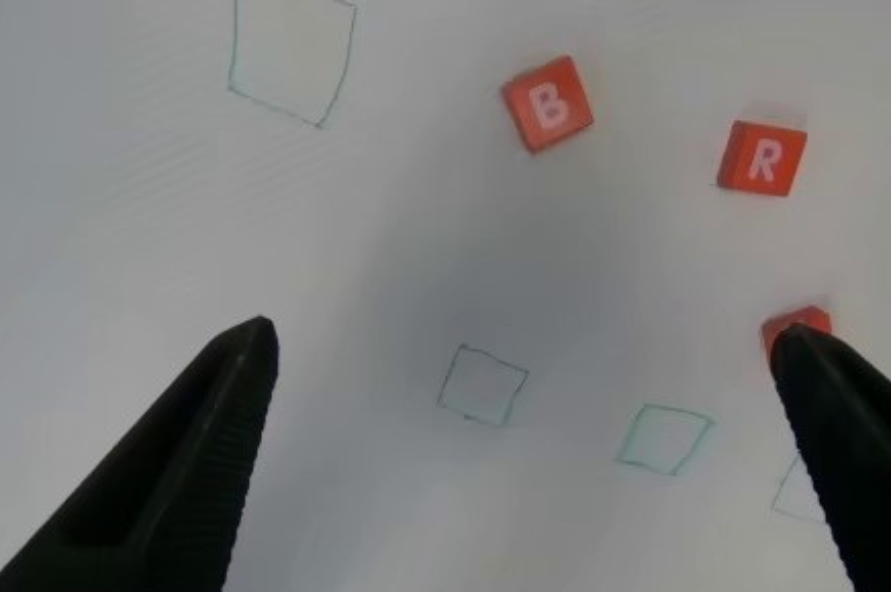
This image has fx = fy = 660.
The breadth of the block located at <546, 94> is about 3.0 cm.
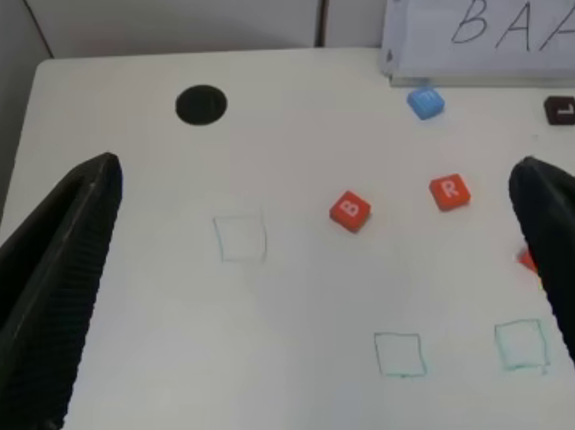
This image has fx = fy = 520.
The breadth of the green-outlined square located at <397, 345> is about 4.0 cm.
